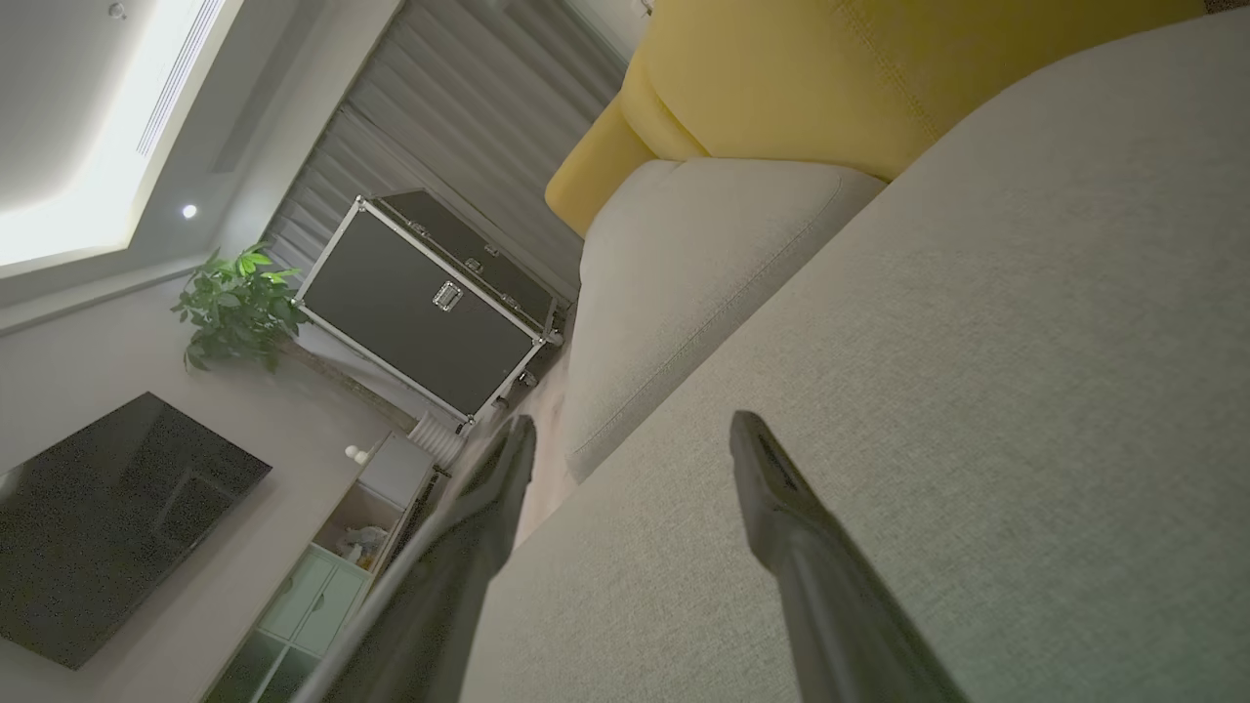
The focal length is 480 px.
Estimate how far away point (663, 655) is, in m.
0.236
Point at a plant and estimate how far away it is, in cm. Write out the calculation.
Pixel: (234, 303)
Edges: (200, 369), (273, 265)
Apparent size = √((273 - 200)² + (369 - 265)²) = 127 px
Real size ≈ 77.9 cm
Distance = focal length × real size / apparent size = 480 × 77.9 / 127 = 294.4 cm
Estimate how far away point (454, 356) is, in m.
2.723
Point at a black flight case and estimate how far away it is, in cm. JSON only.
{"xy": [430, 303], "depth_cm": 257.7}
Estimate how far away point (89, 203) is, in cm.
238.0
